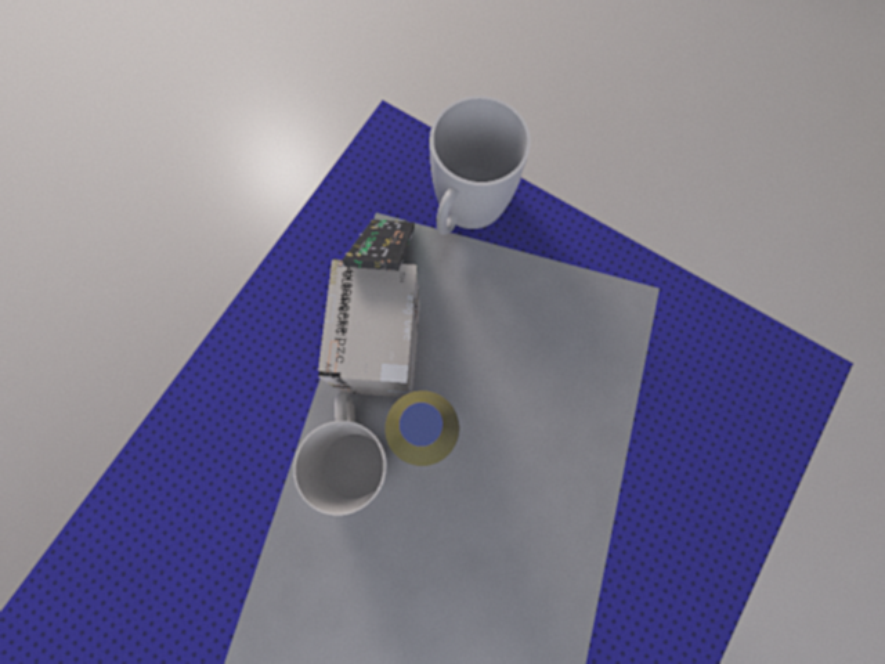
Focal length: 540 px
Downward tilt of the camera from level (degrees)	77
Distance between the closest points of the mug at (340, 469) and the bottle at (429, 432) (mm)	7
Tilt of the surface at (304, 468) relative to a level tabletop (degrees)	86
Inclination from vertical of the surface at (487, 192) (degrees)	1
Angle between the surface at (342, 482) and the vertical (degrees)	90
